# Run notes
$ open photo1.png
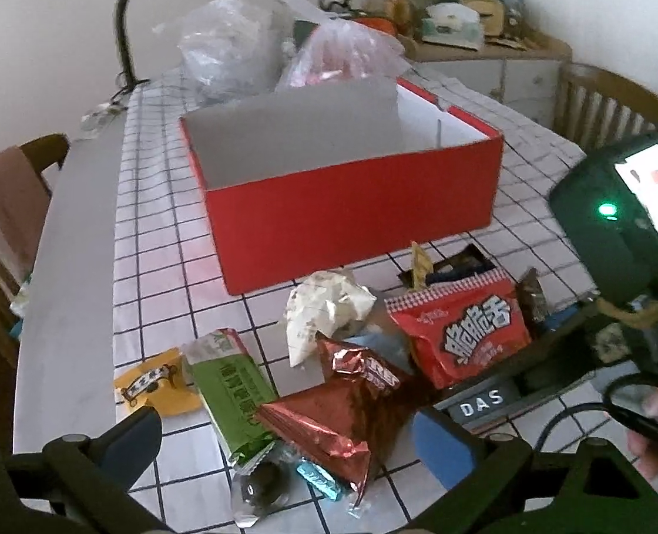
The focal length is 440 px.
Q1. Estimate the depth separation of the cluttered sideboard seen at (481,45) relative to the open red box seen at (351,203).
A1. 699 millimeters

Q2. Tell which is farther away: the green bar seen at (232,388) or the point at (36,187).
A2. the point at (36,187)

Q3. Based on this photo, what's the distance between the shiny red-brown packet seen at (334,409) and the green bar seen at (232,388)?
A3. 84 millimeters

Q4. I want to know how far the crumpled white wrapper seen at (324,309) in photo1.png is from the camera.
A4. 308 millimeters

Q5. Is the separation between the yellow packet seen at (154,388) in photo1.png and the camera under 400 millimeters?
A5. yep

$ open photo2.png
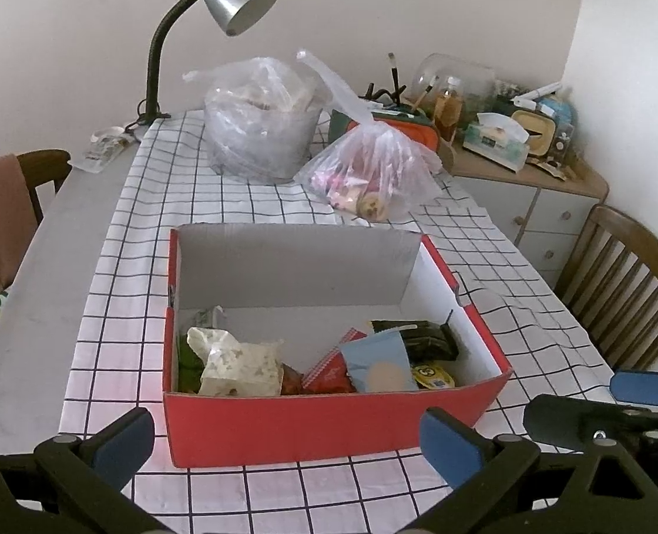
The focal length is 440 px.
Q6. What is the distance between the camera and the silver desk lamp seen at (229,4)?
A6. 669 millimeters

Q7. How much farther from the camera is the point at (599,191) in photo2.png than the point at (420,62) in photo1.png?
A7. 170 millimeters

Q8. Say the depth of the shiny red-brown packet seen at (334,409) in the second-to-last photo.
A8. 236 millimeters

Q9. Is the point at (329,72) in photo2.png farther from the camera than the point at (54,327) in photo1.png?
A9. yep

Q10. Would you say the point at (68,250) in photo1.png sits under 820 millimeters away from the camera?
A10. yep

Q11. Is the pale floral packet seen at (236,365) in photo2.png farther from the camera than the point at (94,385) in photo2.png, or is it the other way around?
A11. the point at (94,385) in photo2.png

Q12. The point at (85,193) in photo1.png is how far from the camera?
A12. 583 millimeters

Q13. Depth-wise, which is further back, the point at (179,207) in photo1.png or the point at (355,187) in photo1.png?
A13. the point at (179,207) in photo1.png

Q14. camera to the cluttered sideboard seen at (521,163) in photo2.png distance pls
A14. 1059 millimeters

